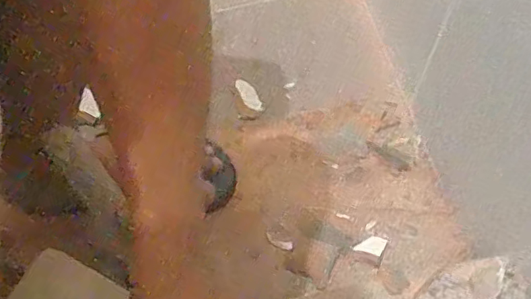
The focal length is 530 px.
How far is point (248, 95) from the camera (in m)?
0.766
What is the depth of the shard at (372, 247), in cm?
64.0
